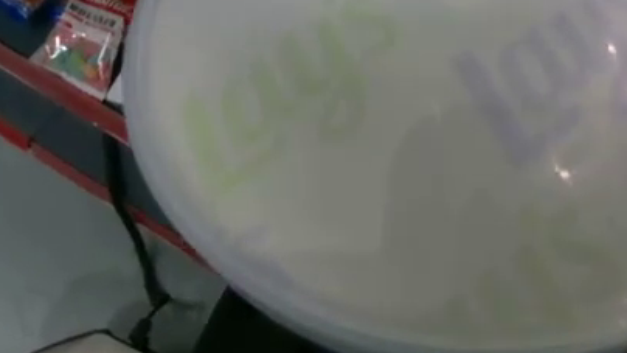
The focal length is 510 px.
Q: The surface at (135, 249): more than 800 millimeters from the lens or not? (yes/no)
A: yes
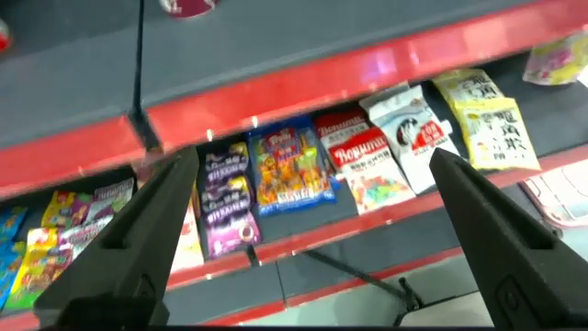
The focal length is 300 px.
Q: The surface at (94, 166): more than 200 millimeters from the lens or not? (yes/no)
A: yes
